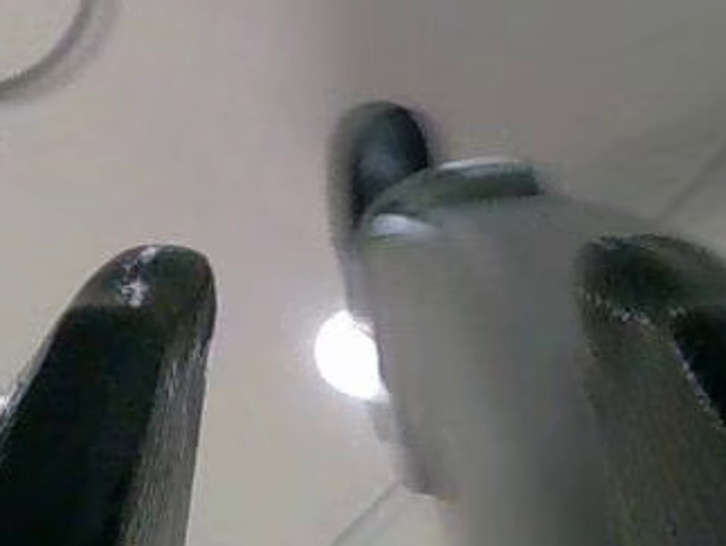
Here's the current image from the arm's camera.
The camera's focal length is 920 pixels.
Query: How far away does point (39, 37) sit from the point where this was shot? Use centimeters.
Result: 53.8
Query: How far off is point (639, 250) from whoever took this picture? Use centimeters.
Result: 10.2
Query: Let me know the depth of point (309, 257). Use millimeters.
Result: 574
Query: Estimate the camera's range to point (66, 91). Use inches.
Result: 21.5
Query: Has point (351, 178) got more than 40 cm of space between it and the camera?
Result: Yep
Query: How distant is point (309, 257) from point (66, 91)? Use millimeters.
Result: 180
